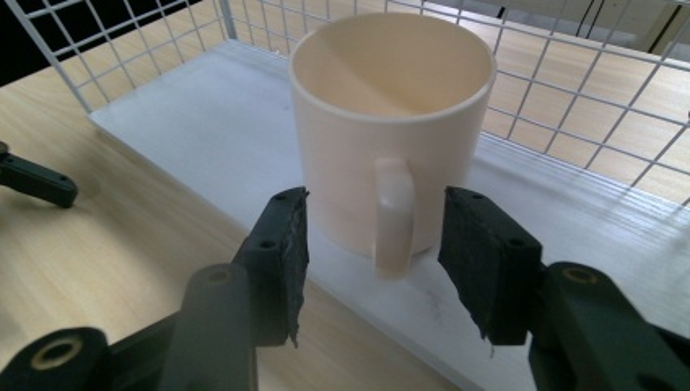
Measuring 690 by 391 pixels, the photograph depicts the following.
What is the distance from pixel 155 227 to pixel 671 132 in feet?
1.205

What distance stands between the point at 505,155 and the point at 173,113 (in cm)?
25.0

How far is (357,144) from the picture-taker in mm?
130

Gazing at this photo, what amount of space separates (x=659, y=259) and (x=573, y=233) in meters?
0.040

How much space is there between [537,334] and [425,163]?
7.6 centimetres

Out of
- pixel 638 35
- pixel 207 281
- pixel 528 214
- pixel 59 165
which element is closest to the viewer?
pixel 207 281

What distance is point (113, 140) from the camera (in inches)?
11.09

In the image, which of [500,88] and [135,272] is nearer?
[135,272]

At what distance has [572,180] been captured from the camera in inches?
8.52

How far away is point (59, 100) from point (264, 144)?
0.742ft

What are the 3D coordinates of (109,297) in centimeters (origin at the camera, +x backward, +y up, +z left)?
(-19.3, -5.6, 12.9)

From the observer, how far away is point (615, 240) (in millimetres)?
188

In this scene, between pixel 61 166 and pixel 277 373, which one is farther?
pixel 61 166

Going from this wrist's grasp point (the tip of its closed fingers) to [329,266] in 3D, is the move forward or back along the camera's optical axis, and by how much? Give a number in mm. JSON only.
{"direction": "forward", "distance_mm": 73}

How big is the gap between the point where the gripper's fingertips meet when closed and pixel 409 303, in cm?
7.7

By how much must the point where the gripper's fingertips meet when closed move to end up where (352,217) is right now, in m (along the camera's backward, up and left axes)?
(-0.051, -0.004, 0.005)

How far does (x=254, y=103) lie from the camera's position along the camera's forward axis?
0.935 feet

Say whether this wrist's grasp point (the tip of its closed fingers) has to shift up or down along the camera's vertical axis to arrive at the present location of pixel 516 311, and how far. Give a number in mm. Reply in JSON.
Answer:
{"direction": "down", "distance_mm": 18}

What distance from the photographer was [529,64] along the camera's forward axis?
329 mm

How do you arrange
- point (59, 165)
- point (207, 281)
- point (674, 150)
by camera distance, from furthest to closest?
point (59, 165)
point (674, 150)
point (207, 281)

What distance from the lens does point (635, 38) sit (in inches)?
43.77

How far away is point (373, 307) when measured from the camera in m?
0.170

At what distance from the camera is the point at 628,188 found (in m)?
0.210

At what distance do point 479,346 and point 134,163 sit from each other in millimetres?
259

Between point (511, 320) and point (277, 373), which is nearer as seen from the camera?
point (511, 320)

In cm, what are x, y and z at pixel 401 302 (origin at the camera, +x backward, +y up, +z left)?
(-17.1, -5.2, -2.7)

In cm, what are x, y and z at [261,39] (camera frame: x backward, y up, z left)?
(-37.9, 16.7, 9.0)
